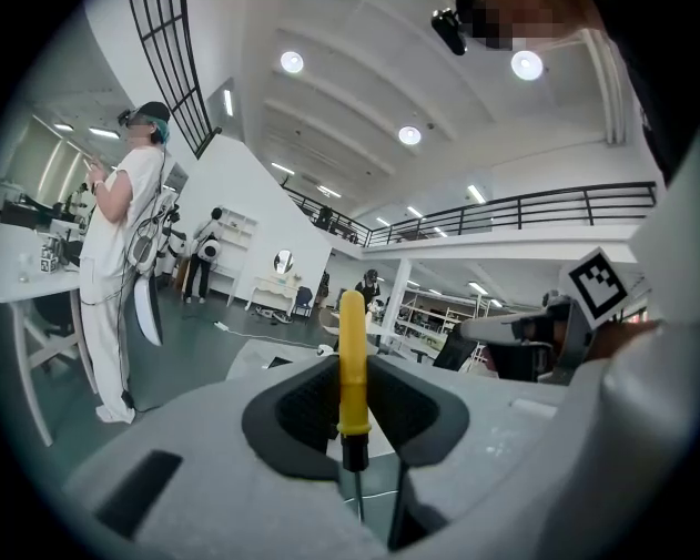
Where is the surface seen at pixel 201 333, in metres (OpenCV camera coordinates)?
(-1.899, 0.701, 1.683)

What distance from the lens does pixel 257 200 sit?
331.2 cm

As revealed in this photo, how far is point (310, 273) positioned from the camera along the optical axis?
4215mm

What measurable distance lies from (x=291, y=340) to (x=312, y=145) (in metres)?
6.761

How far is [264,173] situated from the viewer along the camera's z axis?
3272 mm

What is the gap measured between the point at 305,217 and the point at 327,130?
3577 millimetres

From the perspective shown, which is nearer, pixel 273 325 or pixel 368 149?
pixel 273 325

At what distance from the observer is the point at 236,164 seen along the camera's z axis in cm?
291.5

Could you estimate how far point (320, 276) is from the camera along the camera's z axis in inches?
172.19

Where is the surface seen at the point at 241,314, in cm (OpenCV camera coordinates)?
(-208.9, 67.7, 287.0)

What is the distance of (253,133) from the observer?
163.82 inches

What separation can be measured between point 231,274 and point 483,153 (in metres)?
6.889

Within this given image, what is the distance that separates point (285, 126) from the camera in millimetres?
4478

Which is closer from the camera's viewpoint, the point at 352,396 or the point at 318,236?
the point at 352,396

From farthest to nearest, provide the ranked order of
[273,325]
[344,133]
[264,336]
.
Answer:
[344,133], [273,325], [264,336]

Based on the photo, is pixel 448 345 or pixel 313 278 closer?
pixel 448 345

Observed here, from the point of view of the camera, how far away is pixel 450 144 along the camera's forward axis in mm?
3758

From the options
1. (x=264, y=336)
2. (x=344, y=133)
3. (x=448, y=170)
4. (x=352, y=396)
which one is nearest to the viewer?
(x=352, y=396)

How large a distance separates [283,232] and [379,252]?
10.646 ft

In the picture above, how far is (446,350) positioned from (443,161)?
5437 mm

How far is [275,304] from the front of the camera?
12.354 ft

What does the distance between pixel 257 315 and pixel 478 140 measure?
7146 millimetres

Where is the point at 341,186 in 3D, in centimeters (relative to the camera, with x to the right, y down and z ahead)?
(-43.6, -451.3, 740.2)
